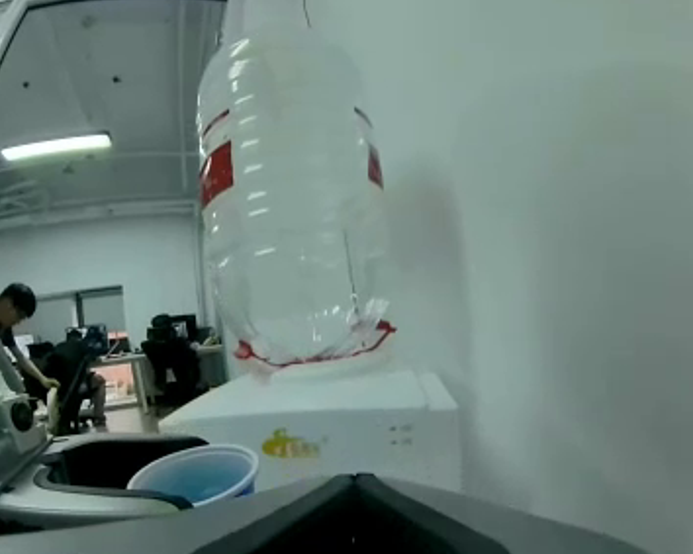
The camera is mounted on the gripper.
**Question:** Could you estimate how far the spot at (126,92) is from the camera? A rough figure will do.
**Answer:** 2.6m

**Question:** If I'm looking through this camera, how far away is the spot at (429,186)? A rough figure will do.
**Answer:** 0.5m

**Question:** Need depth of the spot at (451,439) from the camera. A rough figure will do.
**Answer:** 0.2m

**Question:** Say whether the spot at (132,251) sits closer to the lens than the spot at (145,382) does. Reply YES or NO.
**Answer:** NO

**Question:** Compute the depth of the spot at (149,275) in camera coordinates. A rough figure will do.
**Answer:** 3.8m

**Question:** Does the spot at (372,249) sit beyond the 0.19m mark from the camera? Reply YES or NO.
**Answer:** YES

